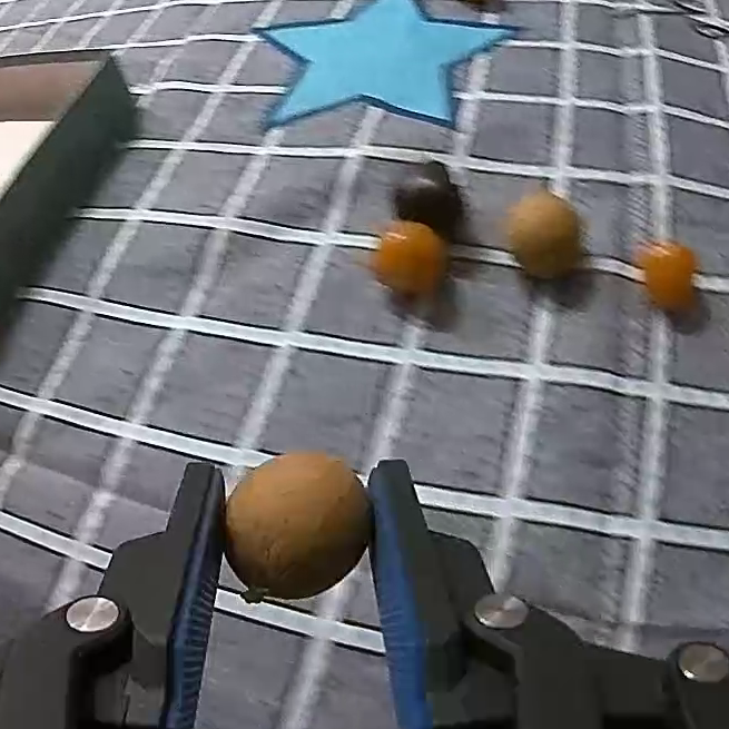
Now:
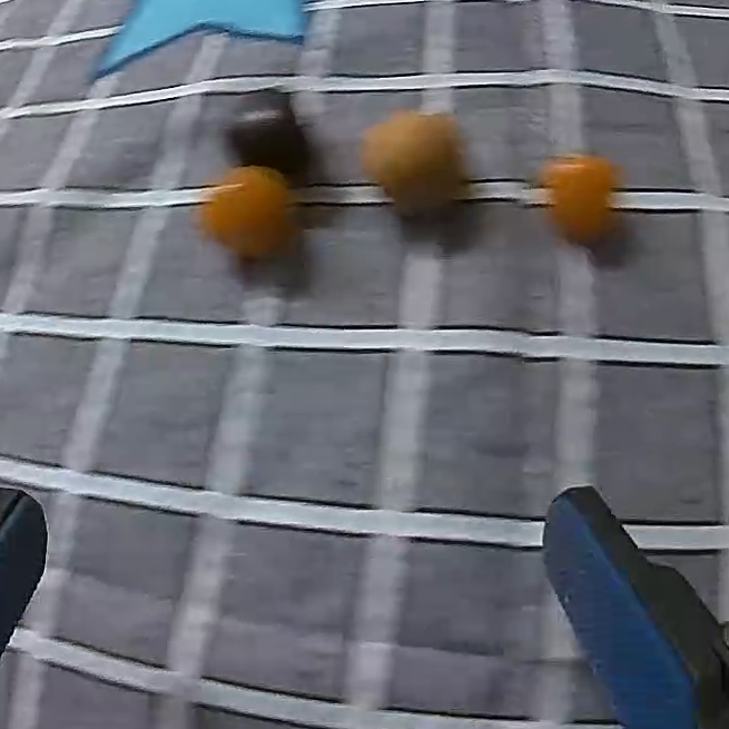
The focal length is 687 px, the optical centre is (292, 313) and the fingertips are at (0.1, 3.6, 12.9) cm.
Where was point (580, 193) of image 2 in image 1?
[668, 273]
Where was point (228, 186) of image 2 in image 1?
[394, 236]
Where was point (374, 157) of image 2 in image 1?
[516, 230]
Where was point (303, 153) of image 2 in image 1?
[452, 217]
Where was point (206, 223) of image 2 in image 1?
[366, 263]
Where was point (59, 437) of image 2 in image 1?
[227, 420]
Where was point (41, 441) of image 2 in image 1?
[210, 422]
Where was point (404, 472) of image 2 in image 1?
[520, 470]
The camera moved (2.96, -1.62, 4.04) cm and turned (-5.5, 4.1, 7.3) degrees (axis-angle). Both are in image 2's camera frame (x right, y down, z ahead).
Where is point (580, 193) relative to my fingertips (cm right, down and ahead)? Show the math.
Same point in image 1: (668, 273)
Lens distortion: too large to triangulate
Estimated depth ≈ 15.2 cm
Right of the camera ≈ 6.9 cm
Down from the camera ≈ -2.9 cm
From the fingertips = (right, down, depth) − fingertips = (6.9, -2.9, 15.2) − (0.1, 3.6, 12.9) = (6.8, -6.5, 2.3) cm
Between the fingers? no
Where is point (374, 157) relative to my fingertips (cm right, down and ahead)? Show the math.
Same point in image 1: (516, 230)
Lens distortion: too large to triangulate
Estimated depth ≈ 16.5 cm
Right of the camera = (x − centre x) × depth ÷ focal length = (374 − 292) × 16.5 ÷ 687 = 2.0 cm
Down from the camera = (y − centre y) × depth ÷ focal length = (157 − 313) × 16.5 ÷ 687 = -3.7 cm
From the fingertips = (right, down, depth) − fingertips = (2.0, -3.7, 16.5) − (0.1, 3.6, 12.9) = (1.9, -7.3, 3.6) cm
Between the fingers? no
